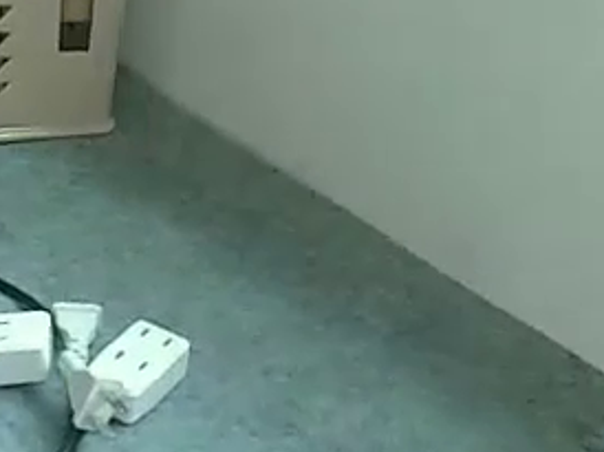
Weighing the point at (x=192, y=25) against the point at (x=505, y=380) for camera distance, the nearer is the point at (x=505, y=380).
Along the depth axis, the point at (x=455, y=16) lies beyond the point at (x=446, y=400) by 4.3 inches.
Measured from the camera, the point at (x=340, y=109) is 31.1 inches away.
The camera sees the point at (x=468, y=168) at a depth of 27.8 inches.
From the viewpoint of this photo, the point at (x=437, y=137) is 28.4 inches away.
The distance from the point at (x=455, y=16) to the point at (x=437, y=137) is 3.3 inches.
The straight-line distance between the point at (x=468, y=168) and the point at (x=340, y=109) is 5.2 inches.
